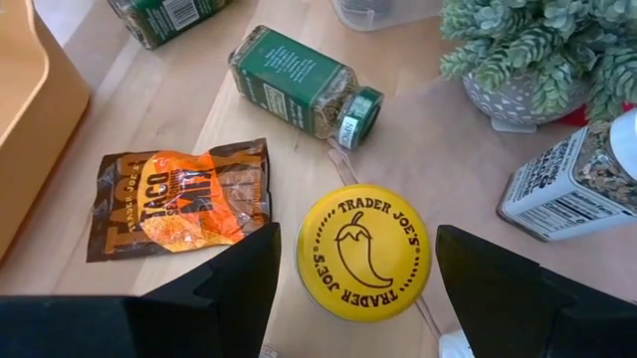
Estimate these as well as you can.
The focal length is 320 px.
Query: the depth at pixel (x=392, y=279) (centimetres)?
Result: 10.9cm
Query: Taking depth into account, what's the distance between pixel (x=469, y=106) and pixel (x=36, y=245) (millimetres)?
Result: 335mm
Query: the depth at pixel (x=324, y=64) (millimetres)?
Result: 222mm
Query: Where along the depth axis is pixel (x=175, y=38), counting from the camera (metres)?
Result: 0.281m
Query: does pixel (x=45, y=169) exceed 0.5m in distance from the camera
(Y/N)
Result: N
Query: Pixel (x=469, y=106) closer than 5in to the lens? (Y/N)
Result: N
